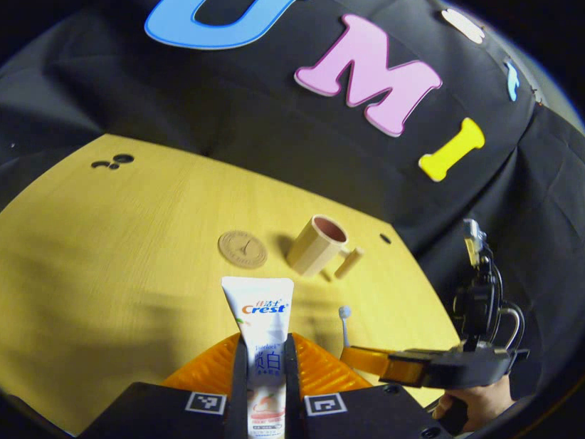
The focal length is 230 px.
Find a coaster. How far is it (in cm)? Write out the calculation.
Position in the image: (243, 250)
Endpoints: (219, 238), (266, 261)
Size in the image = √((266 - 219)² + (261 - 238)²) = 52 px
Physical size ≈ 9.5 cm
Depth = focal length × physical size / size in the image = 230 × 9.5 / 52 = 42.0 cm
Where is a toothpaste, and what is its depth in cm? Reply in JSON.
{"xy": [262, 345], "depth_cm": 12.2}
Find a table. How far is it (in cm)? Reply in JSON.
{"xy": [99, 259], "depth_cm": 24.9}
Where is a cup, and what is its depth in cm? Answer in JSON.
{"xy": [318, 245], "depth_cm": 37.7}
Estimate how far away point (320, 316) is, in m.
0.356
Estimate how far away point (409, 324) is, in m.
0.438
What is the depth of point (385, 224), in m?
0.882
